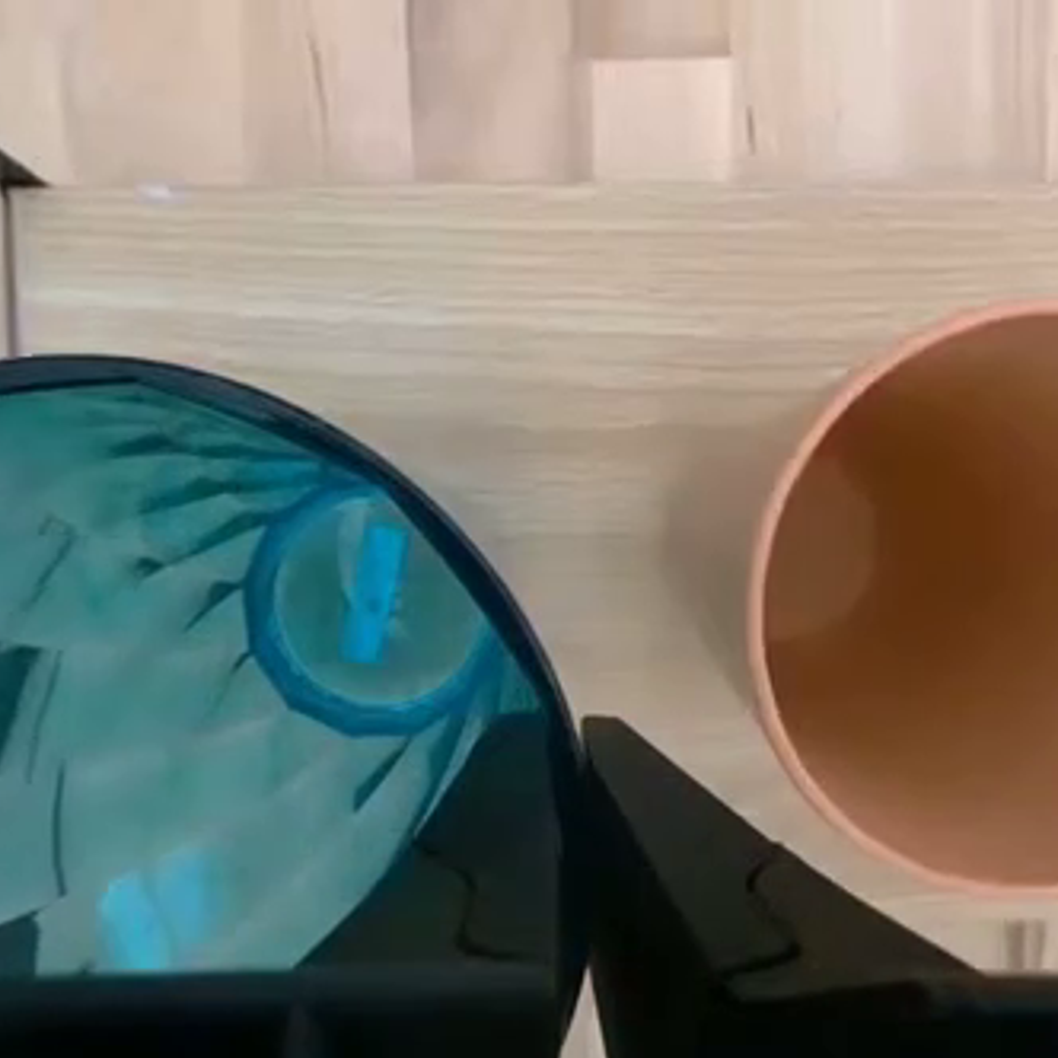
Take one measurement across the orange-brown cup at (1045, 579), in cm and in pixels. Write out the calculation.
Actual span: about 8.2 cm
Edges: (1045, 307), (1045, 890)
Apparent span = 890 - 307 = 583 px
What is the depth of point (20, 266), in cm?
25.3
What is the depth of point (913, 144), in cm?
29.8
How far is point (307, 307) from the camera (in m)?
0.257
